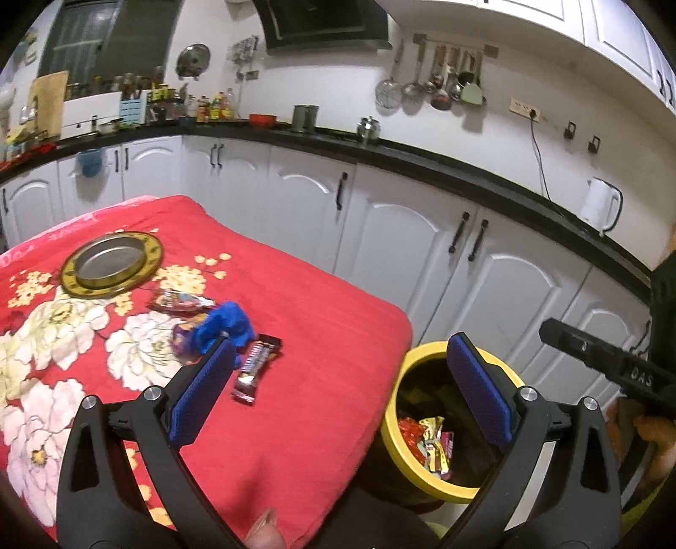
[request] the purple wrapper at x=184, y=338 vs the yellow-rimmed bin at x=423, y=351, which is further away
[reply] I'd go with the yellow-rimmed bin.
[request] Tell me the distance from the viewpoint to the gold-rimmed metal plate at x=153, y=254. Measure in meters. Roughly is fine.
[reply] 0.34 m, roughly.
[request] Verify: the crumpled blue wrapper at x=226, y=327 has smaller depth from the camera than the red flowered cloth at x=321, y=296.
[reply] yes
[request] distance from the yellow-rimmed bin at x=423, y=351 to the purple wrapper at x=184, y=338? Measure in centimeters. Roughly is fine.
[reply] 33 cm
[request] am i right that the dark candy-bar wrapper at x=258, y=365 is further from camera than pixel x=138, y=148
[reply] no
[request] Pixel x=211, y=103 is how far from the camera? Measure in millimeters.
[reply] The depth is 1552 mm.
